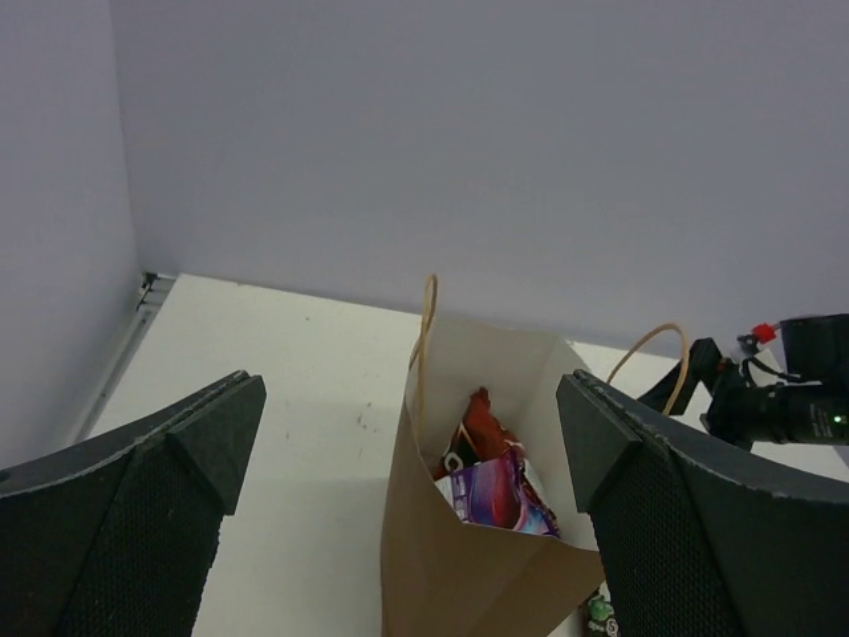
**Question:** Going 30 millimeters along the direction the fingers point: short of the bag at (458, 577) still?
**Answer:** No.

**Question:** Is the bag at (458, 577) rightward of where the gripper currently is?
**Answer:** Yes.

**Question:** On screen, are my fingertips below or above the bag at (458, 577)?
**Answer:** Above.

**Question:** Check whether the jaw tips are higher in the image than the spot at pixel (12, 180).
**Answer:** No.

